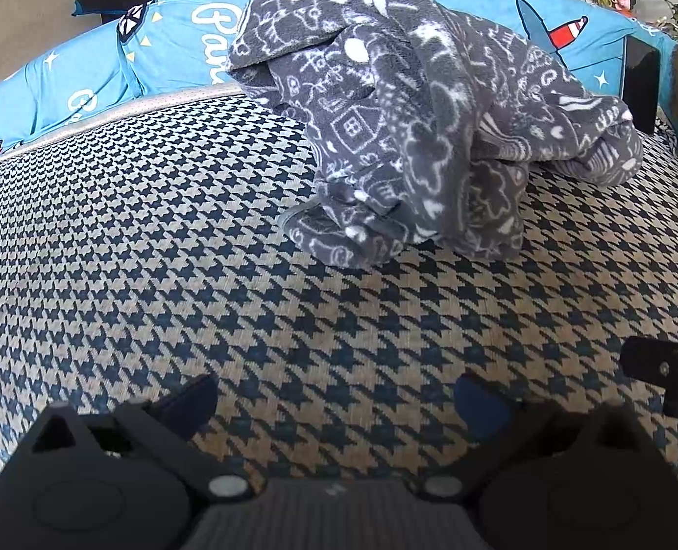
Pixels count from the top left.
From where the picture was taken, the surface at <420, 43> is about 0.128 m away.
From where the picture was taken, the surface at <618, 325> is about 0.186 m away.
From where the picture was taken, the navy-and-beige houndstooth cover at <131, 259> is about 0.270 m away.
From where the picture was taken, the surface at <63, 360> is about 0.205 m away.
